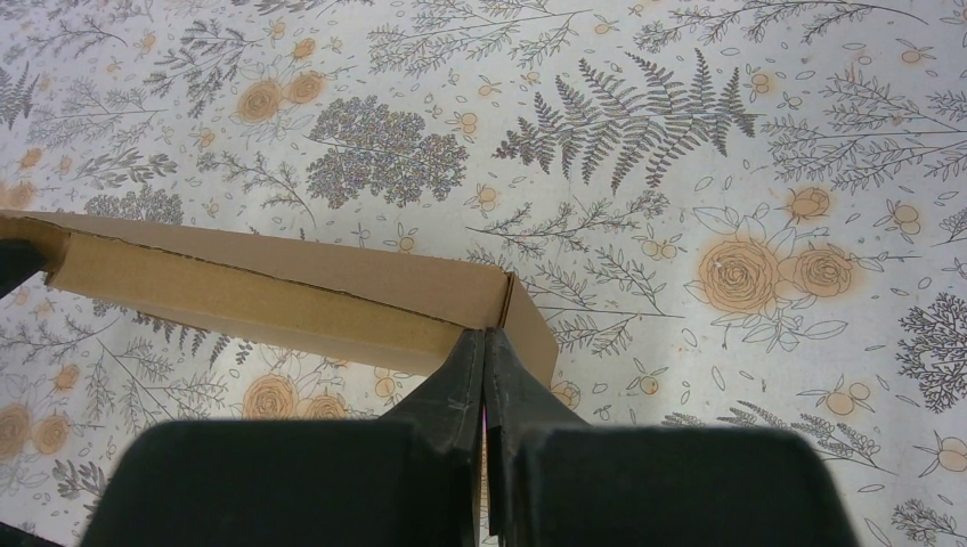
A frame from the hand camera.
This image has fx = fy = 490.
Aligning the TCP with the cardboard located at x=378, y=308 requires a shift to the left.
